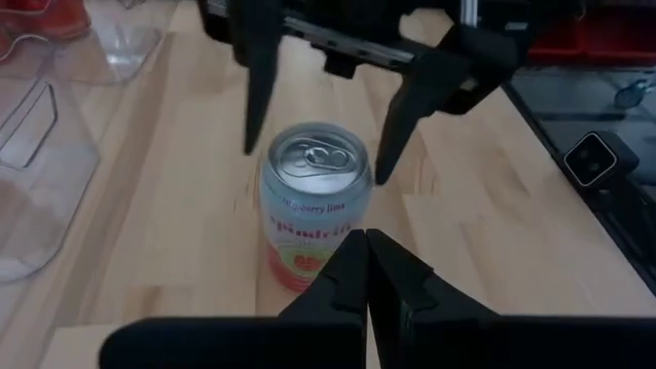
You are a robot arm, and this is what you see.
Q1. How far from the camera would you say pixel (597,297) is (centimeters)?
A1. Pixel (597,297) sits about 27.5 cm away.

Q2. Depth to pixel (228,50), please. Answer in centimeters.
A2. 47.1 cm from the camera.

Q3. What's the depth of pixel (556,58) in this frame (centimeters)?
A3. Roughly 157.0 cm from the viewpoint.

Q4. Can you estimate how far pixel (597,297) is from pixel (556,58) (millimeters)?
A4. 1706 mm or so.

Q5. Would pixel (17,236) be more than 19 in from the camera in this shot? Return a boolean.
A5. False

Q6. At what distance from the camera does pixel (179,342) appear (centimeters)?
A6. Maybe 3.5 cm.

